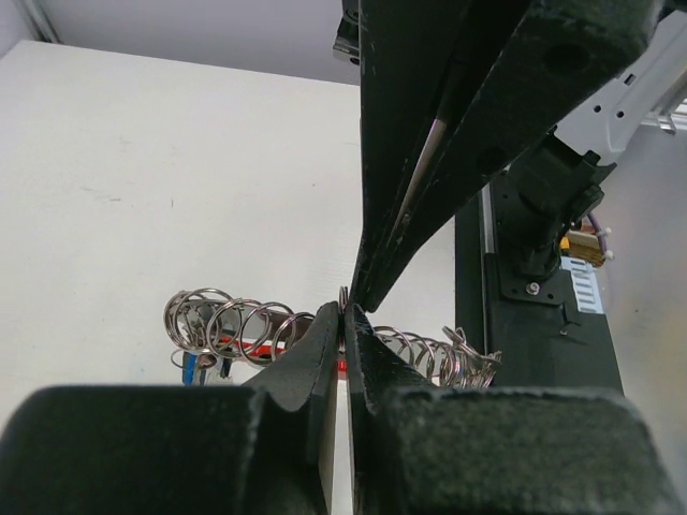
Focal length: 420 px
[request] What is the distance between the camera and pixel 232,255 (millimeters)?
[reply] about 475 mm
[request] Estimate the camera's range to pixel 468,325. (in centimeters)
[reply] about 45.1 cm
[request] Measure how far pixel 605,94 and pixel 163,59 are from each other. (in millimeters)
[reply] about 636 mm
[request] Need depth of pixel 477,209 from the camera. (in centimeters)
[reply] about 54.1 cm
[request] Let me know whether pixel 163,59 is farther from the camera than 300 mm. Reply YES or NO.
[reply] YES
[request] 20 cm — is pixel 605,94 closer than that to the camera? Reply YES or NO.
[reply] NO
